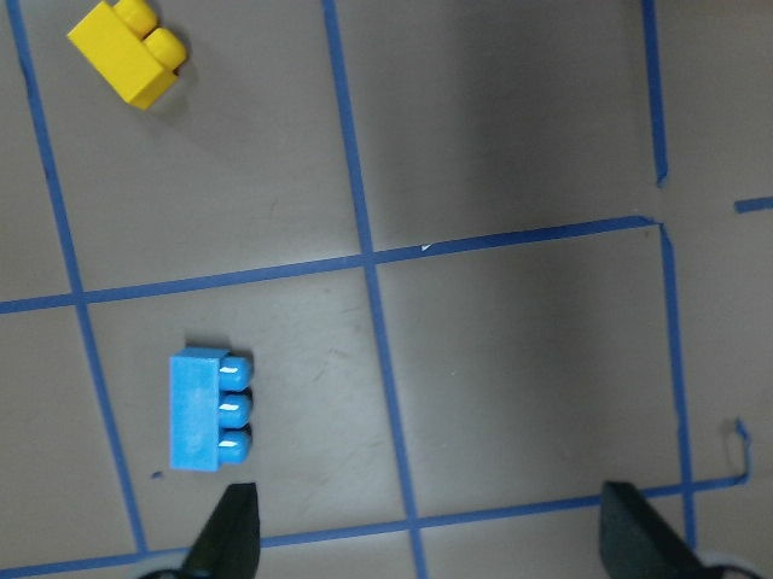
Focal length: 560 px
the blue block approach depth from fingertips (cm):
28
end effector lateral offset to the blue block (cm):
16 to the left
